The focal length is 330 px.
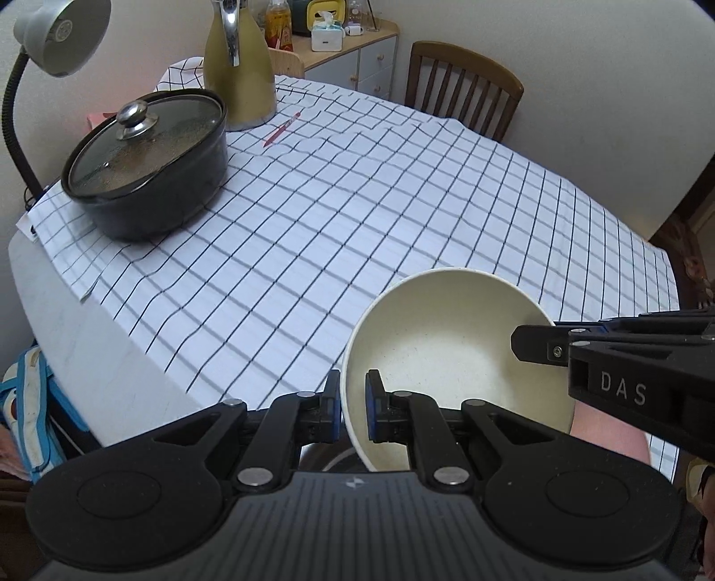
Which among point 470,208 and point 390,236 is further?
point 470,208

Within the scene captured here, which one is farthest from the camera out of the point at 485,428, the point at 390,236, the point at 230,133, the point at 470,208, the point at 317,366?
the point at 230,133

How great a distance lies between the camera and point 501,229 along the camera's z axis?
1.542ft

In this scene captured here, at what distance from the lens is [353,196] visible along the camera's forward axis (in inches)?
18.77

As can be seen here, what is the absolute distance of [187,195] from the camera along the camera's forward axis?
15.10 inches

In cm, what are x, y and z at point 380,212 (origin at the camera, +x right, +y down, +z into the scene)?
(3.6, -12.2, 46.4)

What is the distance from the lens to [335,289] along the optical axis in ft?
1.301

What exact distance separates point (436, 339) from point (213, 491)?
0.480ft

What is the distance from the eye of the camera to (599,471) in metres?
0.050

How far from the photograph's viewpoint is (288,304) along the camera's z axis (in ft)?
1.251

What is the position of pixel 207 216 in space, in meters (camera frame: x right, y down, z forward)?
(-0.216, -0.120, 0.444)

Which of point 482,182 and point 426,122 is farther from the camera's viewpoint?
point 426,122

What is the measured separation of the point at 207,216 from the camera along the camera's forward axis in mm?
444

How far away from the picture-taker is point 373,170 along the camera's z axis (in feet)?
1.678

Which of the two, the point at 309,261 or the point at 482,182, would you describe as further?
the point at 482,182

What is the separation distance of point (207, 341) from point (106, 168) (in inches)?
10.69

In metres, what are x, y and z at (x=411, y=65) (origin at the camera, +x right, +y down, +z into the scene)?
(0.214, -0.880, 1.027)

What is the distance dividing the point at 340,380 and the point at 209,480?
0.260 ft

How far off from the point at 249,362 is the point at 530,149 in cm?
125.7

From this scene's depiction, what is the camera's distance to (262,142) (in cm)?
54.2

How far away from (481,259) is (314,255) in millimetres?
225

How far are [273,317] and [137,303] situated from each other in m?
0.183

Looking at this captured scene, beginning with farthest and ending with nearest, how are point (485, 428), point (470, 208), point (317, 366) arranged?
point (470, 208) > point (317, 366) > point (485, 428)
